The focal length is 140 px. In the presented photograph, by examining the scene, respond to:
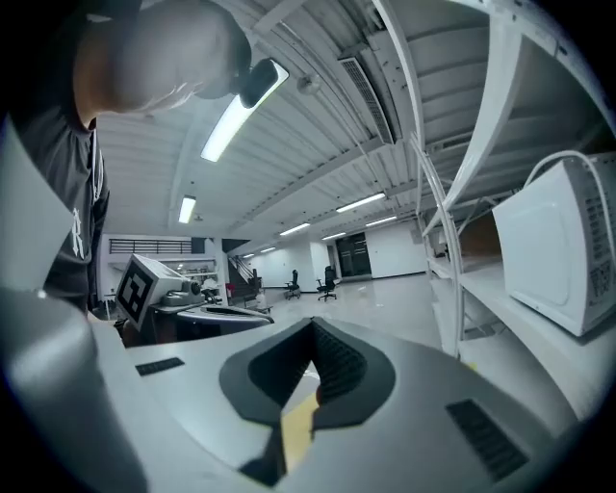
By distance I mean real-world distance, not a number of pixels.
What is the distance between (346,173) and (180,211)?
127.44 inches

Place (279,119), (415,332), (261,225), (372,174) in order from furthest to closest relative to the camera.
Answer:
(261,225) → (372,174) → (415,332) → (279,119)

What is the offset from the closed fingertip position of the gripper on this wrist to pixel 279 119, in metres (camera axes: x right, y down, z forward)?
(-0.371, -1.528, 1.242)

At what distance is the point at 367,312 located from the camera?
301.1cm

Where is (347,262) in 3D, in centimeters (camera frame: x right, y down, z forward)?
(138.1, 59.6, 549.9)

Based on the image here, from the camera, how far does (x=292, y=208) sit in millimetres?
3852

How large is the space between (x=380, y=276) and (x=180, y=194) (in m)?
6.404

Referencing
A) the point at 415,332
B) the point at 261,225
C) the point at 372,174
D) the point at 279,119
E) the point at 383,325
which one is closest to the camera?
the point at 279,119

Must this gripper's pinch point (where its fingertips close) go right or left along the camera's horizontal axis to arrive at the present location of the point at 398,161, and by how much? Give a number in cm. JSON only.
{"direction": "right", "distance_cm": 169.1}

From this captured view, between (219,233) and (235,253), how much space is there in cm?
126.0

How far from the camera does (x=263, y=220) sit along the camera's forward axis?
4219 mm

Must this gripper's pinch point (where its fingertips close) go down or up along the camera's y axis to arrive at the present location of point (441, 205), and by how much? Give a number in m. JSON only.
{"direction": "up", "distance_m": 0.316}

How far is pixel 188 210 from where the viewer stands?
2137 mm

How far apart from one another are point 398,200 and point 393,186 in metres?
1.214

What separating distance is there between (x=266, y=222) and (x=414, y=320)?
456.6 cm

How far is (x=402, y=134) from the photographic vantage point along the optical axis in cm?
138.1

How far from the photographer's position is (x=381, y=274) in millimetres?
5248

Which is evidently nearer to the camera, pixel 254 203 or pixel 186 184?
pixel 186 184

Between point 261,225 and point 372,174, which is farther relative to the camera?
point 261,225

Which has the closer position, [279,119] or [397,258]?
[279,119]

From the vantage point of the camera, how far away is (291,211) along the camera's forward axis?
4.037m

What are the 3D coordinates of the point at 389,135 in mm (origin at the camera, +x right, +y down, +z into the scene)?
(948, -1375, 1403)

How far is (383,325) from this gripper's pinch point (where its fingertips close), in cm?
285.4

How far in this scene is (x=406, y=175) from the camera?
112.52 inches

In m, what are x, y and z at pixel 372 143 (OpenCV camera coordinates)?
(0.892, -1.513, 1.781)

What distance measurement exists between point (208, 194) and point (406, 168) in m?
4.154

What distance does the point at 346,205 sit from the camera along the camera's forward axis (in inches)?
133.55
